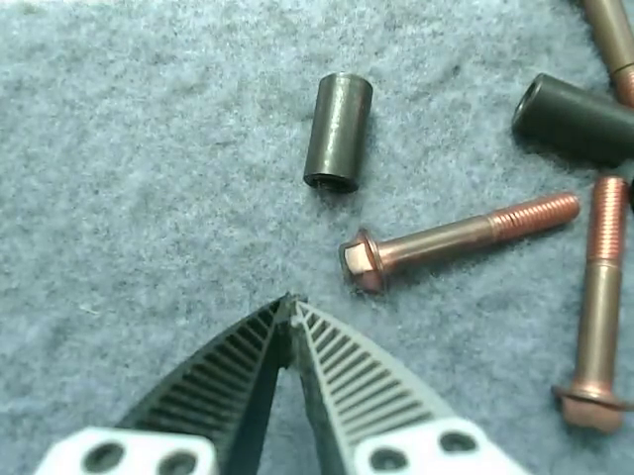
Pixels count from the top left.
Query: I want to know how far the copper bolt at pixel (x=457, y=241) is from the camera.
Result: 13.3 cm.
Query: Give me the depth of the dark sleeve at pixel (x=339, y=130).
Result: 13.6 cm.
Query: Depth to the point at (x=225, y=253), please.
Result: 14.5 cm.
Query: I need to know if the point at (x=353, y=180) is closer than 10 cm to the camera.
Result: No.
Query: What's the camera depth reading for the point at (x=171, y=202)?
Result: 15.0 cm.
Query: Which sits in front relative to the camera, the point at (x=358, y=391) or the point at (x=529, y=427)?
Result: The point at (x=358, y=391).
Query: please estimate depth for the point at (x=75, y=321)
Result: 14.4 cm.
